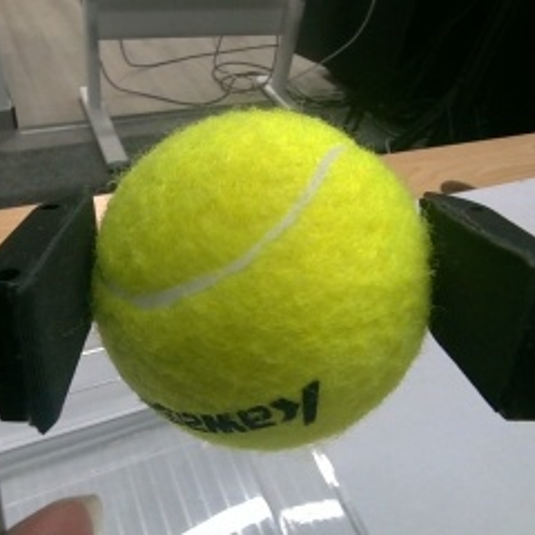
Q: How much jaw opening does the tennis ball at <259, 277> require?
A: 6.7 cm
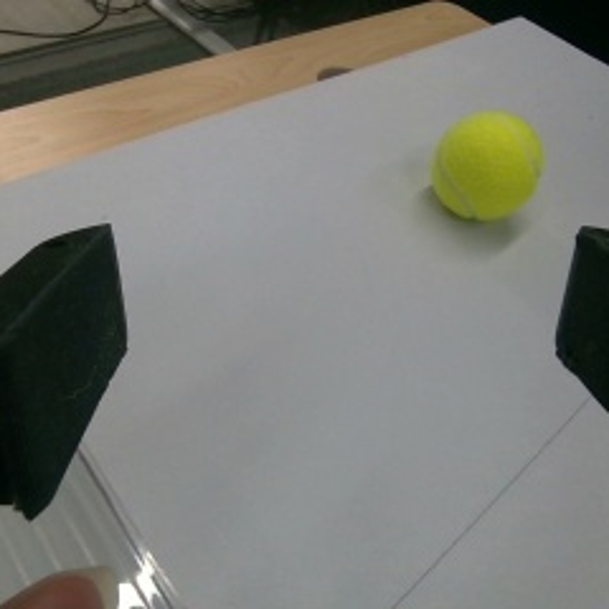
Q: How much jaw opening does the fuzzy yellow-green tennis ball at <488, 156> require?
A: 6.3 cm
